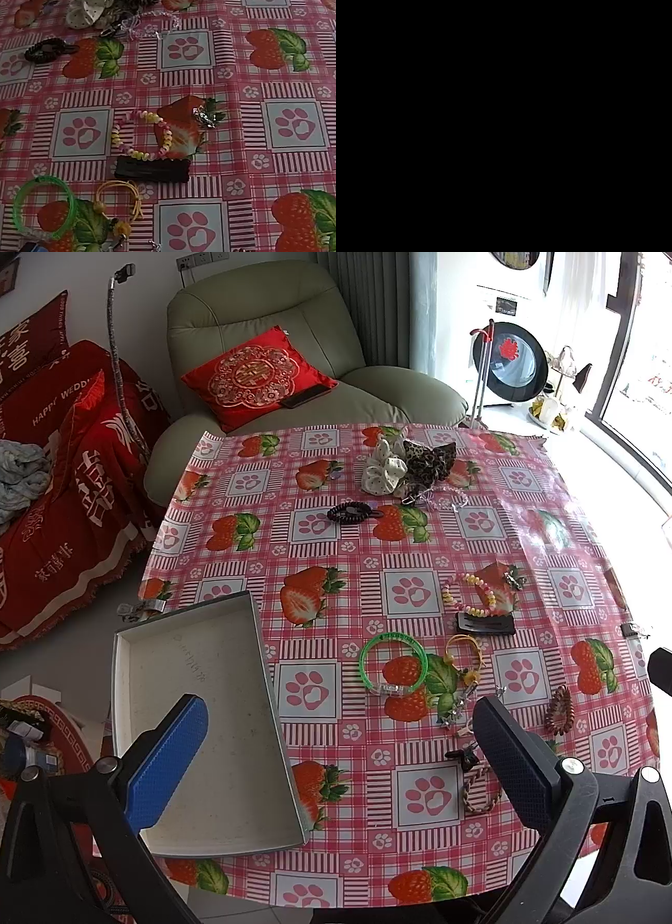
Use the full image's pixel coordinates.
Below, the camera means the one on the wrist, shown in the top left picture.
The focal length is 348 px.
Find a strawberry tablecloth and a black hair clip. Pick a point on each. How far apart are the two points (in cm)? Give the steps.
Strawberry tablecloth: pixel (262, 56), depth ≈ 45.1 cm
Black hair clip: pixel (153, 168), depth ≈ 37.3 cm
Offset across the image ≈ 19.9 cm
Depth offset = 45.1 - 37.3 = 7.8 cm
Straight-line distance = √(offset across the image² + depth offset²) = √(19.9² + 7.8²) = 21.4 cm
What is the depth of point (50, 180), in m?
0.366
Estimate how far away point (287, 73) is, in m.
0.438
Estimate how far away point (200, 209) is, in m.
0.357
